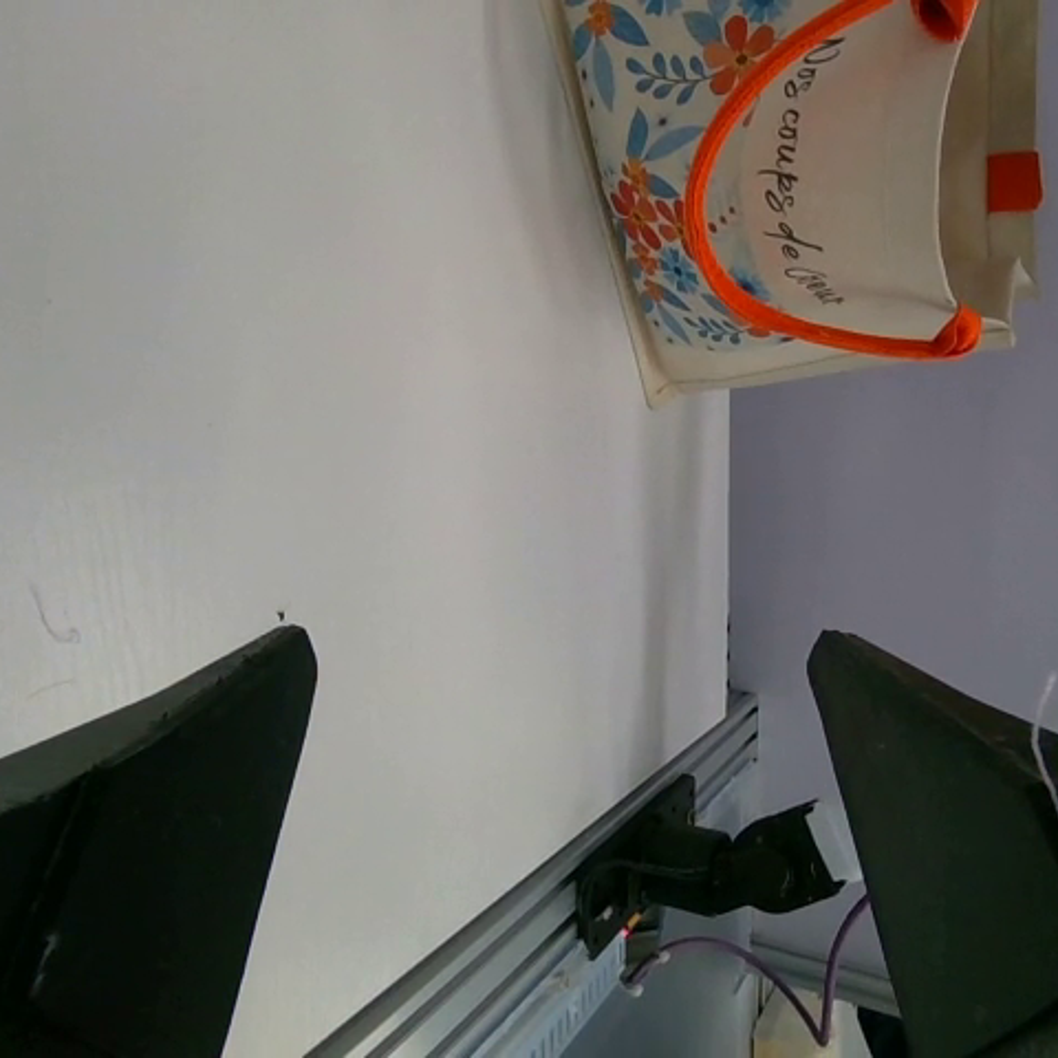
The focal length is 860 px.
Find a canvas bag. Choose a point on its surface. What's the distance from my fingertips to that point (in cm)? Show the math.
Where the fingertips would meet: pixel (567, 648), depth ≈ 14.9 cm
Canvas bag: pixel (818, 166), depth ≈ 42.7 cm
Forward = object depth - fingertip depth = 42.7 - 14.9 = 27.8 cm
Right of the fingertips ≈ 12.2 cm
Down from the fingertips ≈ -20.5 cm
Distance = sqrt(forward^2 + right^2 + down^2) = sqrt(27.8^2 + 12.2^2 + (-20.5)^2) = 36.6 cm
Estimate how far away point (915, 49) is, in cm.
38.2
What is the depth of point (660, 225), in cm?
52.8
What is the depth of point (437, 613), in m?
0.439
